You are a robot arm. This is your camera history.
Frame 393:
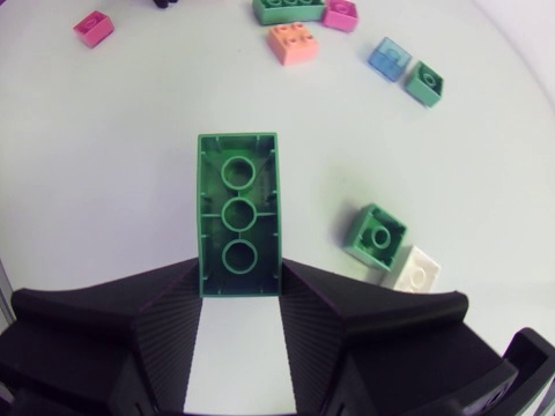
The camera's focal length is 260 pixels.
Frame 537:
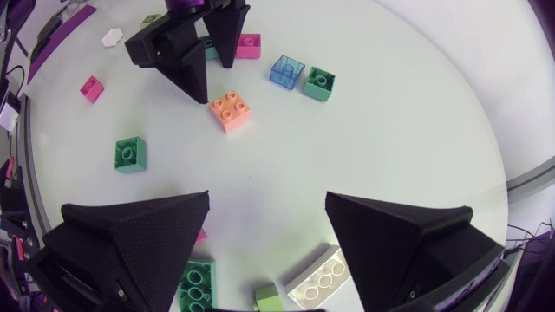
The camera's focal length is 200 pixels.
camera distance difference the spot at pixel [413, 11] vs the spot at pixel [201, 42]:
0.218m.
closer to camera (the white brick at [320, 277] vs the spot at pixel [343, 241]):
The spot at pixel [343, 241].
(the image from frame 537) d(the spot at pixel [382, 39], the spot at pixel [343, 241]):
0.396m.
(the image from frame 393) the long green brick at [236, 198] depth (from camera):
0.104m.
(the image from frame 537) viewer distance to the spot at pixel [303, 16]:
0.301m.
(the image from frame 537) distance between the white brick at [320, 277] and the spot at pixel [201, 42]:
0.213m.
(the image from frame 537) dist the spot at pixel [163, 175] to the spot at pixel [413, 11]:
0.684m.
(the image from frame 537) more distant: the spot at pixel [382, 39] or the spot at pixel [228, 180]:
The spot at pixel [382, 39].
